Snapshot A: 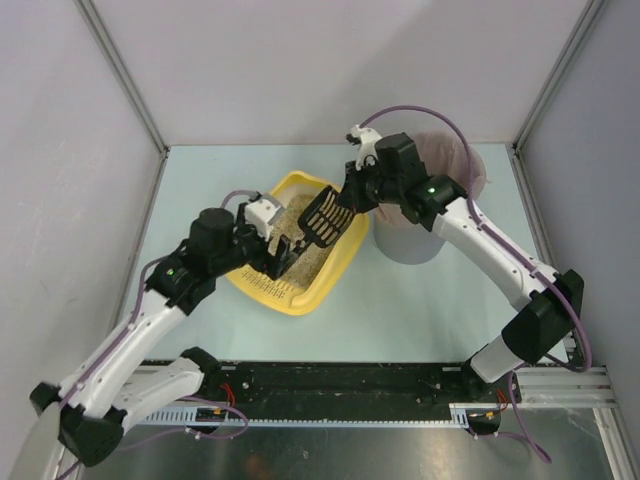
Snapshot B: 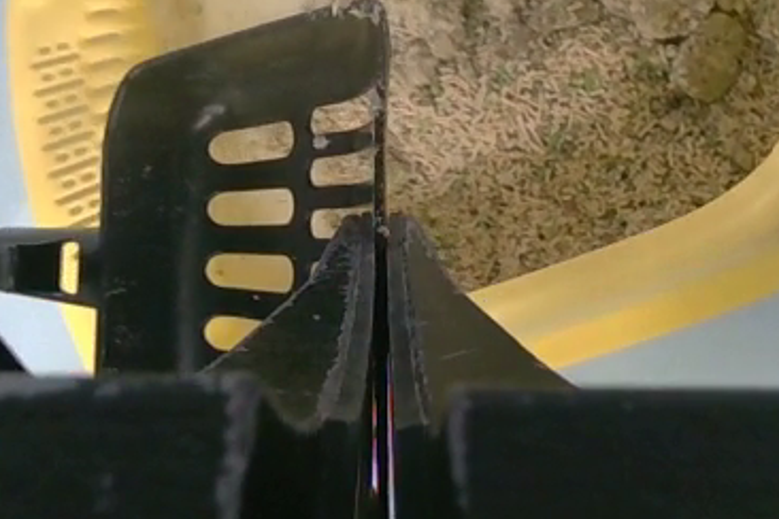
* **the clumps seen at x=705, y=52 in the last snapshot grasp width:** 36 millimeters
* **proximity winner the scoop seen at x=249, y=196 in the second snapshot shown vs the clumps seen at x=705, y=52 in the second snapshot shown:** the scoop
